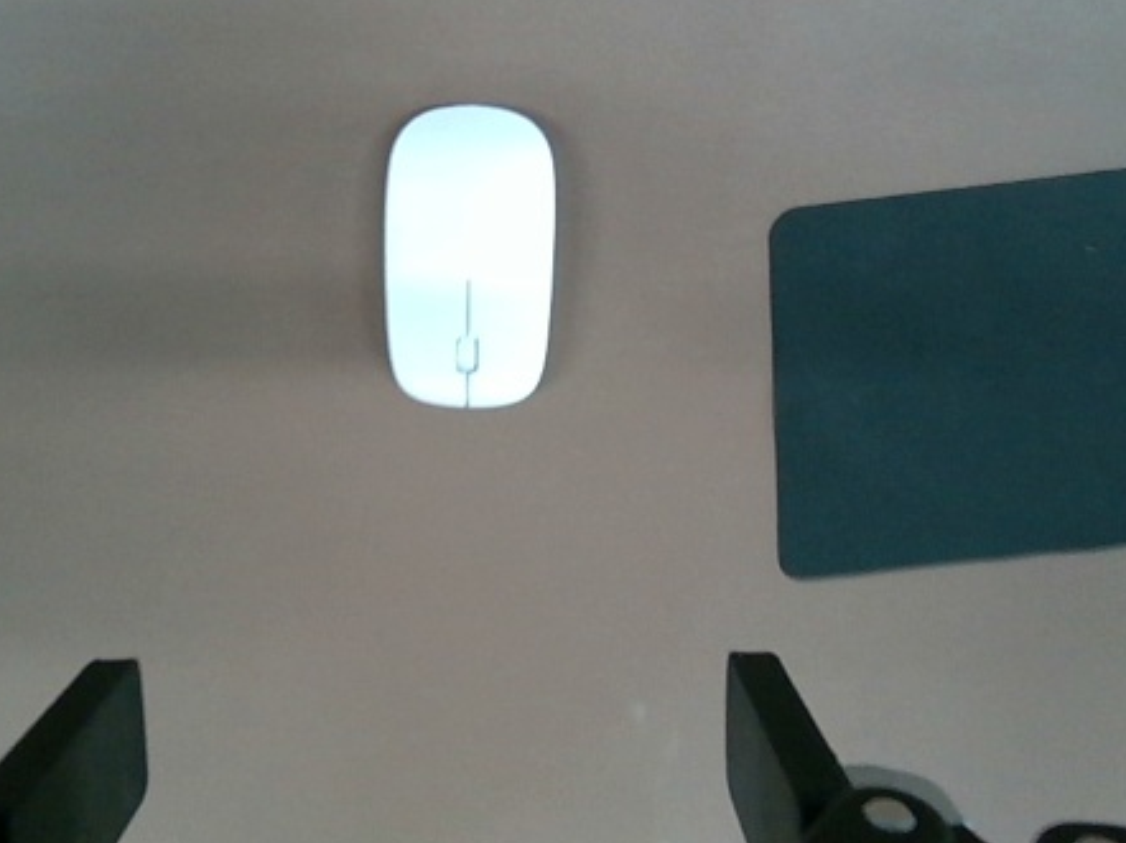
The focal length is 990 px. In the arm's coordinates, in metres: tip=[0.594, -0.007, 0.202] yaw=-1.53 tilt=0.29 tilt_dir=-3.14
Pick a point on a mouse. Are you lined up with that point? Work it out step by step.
Mouse: pixel (470, 227)
Spot straight below the gripper: (477, 267)
Offset right in the image ~ -0.002 m
Offset up in the image ~ 0.014 m
Image right, in the arm's axes = (cos(yaw), sin(yaw)) = (cos(-1.53), sin(-1.53)) = (0.041, -0.999)
Image up, in the arm's axes = (-sin(yaw), cos(yaw)) = (0.999, 0.041)
Move = offset right * image right + offset up * image up = -0.002 * (0.041, -0.999) + 0.014 * (0.999, 0.041) = (0.014, 0.003) m
Target = tip + move = (0.594, -0.007) + (0.014, 0.003) = (0.608, -0.004) m
Distance to move = sqrt(0.014**2 + 0.003**2) = 0.014 m
Lined up (within 0.02 m)? 0.014 < 0.02, so yes
